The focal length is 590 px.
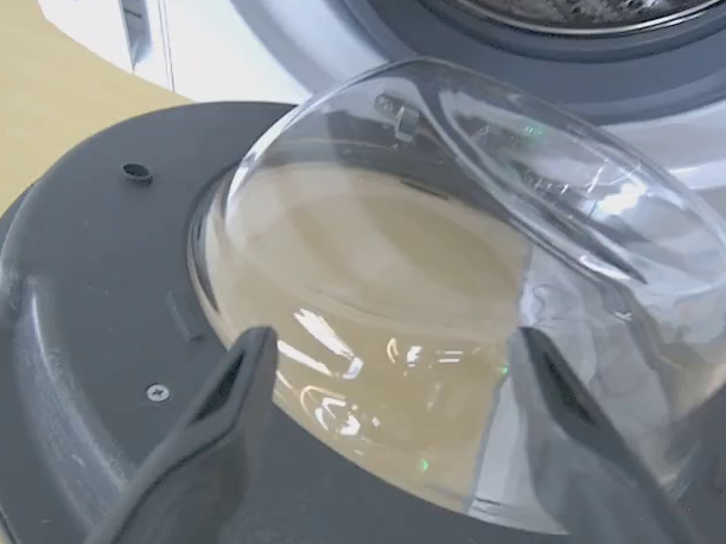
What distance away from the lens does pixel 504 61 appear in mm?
480

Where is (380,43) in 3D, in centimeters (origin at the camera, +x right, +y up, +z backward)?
(1.3, 17.7, -46.0)

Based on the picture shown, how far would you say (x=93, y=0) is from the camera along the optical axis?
0.48m

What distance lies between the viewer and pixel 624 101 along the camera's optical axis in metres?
0.44

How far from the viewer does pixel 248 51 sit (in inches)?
19.29

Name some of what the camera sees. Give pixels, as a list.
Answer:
- bulging glass bowl [482,282]

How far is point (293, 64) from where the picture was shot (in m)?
0.50

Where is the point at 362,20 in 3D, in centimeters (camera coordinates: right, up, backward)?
(0.0, 18.7, -44.3)

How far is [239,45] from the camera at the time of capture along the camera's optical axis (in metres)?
0.49

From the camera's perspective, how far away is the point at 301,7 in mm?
451

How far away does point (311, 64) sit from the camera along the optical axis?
1.646 ft
